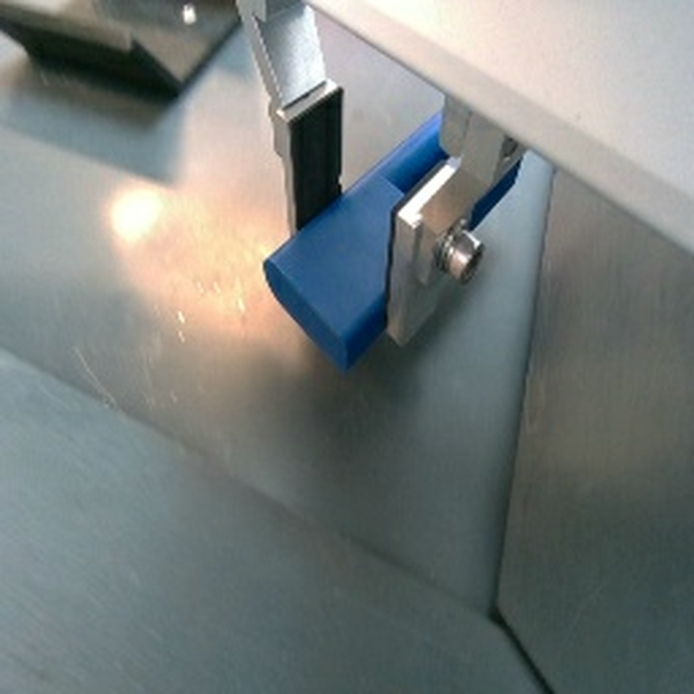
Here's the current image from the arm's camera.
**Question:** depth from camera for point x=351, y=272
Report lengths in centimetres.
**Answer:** 14.2

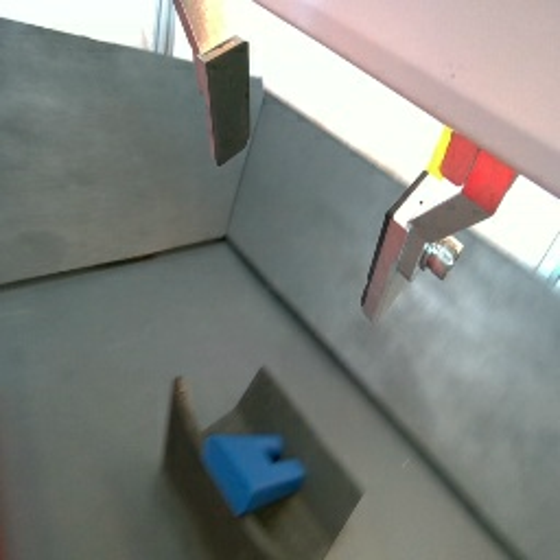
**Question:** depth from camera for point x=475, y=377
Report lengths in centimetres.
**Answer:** 36.7

